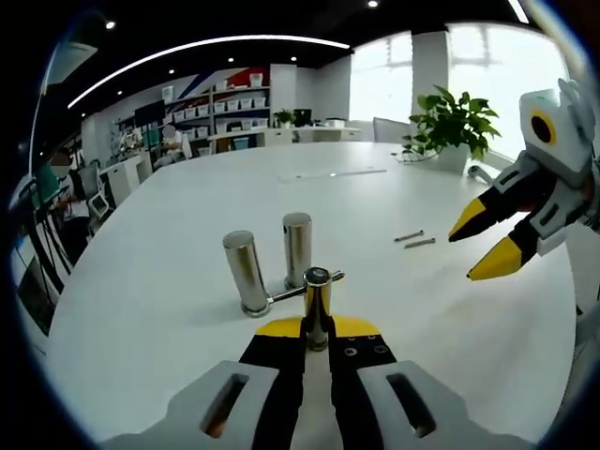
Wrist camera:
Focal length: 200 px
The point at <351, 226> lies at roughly 0.25 meters from the camera.
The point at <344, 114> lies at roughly 3.95 meters from the camera.
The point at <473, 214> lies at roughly 0.14 meters from the camera.
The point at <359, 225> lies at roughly 0.25 meters from the camera.
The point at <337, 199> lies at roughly 0.33 meters from the camera.
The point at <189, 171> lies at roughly 0.57 meters from the camera.
